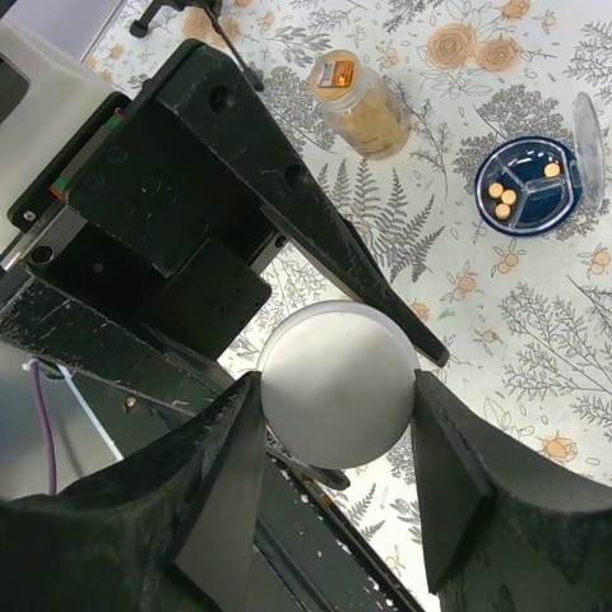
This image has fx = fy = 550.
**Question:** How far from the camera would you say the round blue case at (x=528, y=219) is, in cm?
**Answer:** It's about 39.4cm away.

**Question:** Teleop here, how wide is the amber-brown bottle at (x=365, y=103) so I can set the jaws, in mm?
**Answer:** It measures about 50mm.

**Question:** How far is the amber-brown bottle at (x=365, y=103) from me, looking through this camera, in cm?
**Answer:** 38.7cm, roughly.

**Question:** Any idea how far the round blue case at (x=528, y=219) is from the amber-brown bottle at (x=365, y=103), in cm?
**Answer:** ~14.2cm

